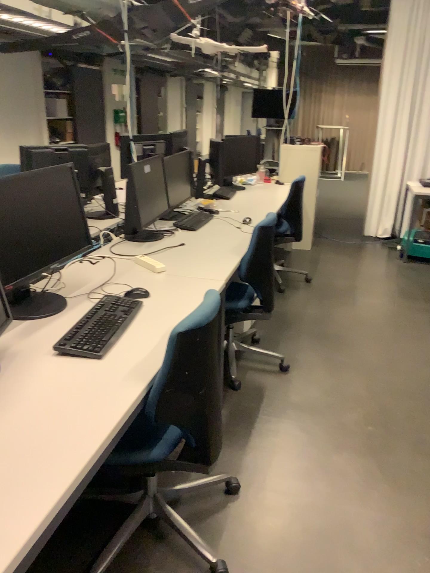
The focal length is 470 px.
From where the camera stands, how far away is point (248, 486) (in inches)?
77.8

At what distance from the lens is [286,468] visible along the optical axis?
2076mm

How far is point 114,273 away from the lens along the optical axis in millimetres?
2266

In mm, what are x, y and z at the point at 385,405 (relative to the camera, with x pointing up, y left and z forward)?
(-670, -917, 2541)

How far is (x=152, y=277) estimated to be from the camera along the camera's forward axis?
7.32 feet

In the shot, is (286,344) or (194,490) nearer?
(194,490)

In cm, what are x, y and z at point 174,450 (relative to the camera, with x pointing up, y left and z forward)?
(-57, 13, 160)

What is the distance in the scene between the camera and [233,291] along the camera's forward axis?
2.61m

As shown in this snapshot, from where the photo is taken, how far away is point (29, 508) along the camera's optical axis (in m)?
0.94

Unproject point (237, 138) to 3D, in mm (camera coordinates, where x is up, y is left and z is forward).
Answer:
(1395, -230, 4676)

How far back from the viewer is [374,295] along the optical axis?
402cm

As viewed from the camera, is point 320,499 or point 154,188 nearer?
point 320,499

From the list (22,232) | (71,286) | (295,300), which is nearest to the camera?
(22,232)

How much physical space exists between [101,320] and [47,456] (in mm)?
702

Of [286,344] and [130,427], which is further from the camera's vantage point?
[286,344]

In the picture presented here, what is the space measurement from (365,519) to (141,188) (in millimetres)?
2120

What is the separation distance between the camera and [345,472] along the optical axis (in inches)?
81.0

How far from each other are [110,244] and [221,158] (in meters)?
2.03

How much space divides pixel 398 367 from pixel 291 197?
187 cm

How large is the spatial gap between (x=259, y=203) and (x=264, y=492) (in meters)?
2.39

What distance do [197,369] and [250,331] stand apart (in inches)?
68.6

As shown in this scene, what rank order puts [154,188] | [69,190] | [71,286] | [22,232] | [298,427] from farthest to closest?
[154,188], [298,427], [71,286], [69,190], [22,232]

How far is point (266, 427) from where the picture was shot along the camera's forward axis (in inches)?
92.3
